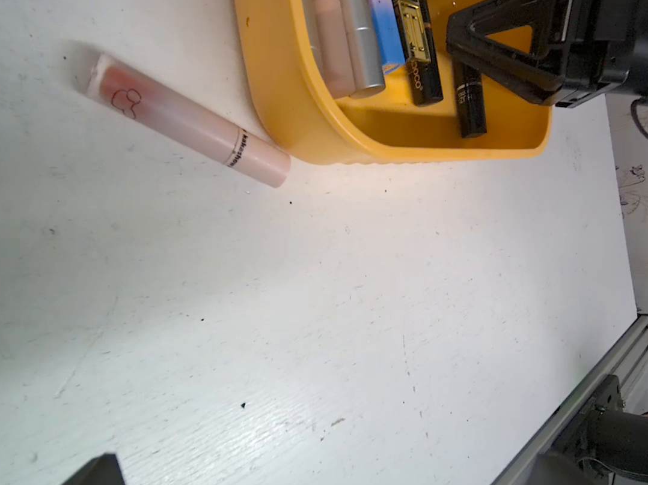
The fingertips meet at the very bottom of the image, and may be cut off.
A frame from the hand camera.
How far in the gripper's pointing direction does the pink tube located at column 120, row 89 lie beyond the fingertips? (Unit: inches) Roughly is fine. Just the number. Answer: 4
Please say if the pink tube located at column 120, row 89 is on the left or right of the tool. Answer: left
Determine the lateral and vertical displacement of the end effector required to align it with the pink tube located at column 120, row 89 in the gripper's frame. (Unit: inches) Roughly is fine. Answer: 3 left and 3 up
